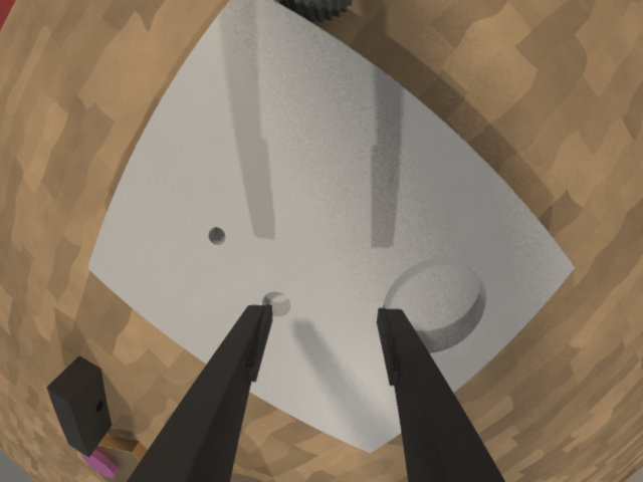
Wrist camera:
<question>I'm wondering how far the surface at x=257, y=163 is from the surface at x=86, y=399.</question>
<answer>Approx. 246 mm</answer>
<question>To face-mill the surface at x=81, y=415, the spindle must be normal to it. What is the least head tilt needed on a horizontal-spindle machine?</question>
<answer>Approx. 0°</answer>
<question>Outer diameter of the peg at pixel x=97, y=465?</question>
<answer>Approx. 47 mm</answer>
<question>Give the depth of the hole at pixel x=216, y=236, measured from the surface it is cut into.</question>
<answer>Approx. 7 mm</answer>
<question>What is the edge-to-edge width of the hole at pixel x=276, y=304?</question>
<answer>Approx. 13 mm</answer>
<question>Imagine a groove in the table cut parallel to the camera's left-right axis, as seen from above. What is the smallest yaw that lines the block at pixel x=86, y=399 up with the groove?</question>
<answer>Approx. 72°</answer>
